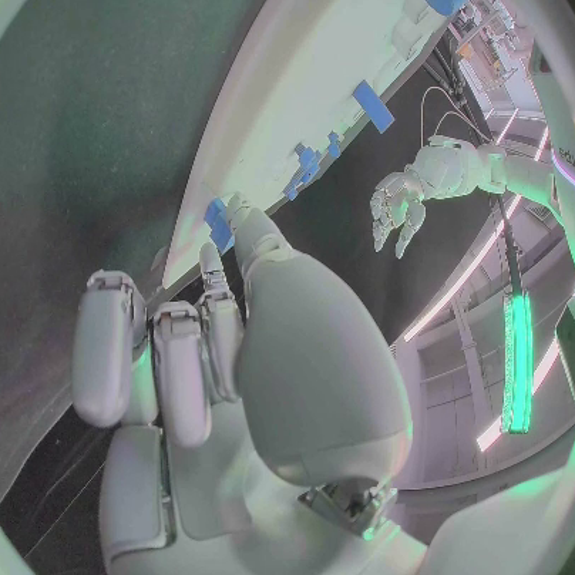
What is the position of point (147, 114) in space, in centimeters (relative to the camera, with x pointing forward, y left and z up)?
(3.7, 4.0, 4.1)

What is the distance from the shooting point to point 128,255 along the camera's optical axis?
0.08 m

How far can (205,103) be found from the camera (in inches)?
2.11

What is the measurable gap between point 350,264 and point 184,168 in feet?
3.59

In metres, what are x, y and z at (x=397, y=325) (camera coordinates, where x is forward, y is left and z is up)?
(1.242, -0.786, -0.214)

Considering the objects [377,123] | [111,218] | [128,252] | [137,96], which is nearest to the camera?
[137,96]

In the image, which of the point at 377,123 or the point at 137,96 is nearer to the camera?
the point at 137,96

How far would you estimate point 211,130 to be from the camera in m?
0.06

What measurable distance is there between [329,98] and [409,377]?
286.3 cm

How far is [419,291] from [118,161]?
1.46 meters

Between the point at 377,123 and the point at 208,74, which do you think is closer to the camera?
the point at 208,74

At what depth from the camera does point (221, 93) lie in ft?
0.18

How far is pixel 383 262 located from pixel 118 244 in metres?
1.20

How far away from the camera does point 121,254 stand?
7.4cm

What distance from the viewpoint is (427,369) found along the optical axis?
2.46m

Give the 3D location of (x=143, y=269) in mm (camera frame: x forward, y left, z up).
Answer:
(107, 98, 9)

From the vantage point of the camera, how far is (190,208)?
0.09 meters

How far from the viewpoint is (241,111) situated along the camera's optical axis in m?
0.06

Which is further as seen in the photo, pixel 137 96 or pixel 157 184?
pixel 157 184

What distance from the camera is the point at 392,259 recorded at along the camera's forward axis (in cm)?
105.7

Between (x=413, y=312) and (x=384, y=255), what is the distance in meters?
0.46

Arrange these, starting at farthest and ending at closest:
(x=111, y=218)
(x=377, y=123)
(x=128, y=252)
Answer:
(x=377, y=123) → (x=128, y=252) → (x=111, y=218)

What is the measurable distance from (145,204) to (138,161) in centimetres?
2.4
